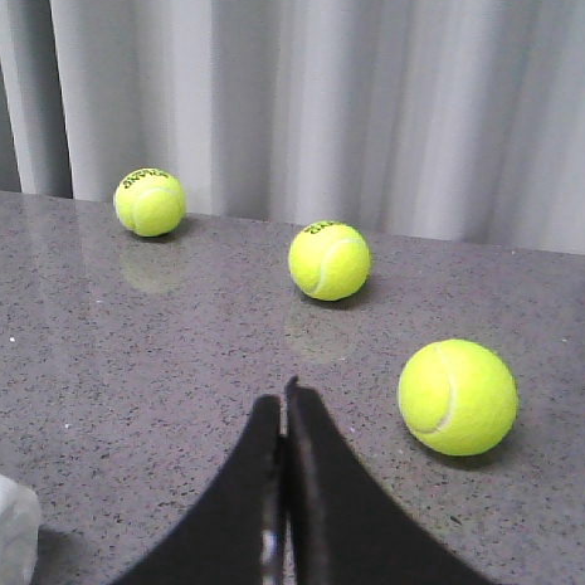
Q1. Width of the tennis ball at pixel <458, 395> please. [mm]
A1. About 66 millimetres, judging by the image.

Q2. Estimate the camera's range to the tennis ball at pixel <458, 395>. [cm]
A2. Its depth is about 34.4 centimetres.

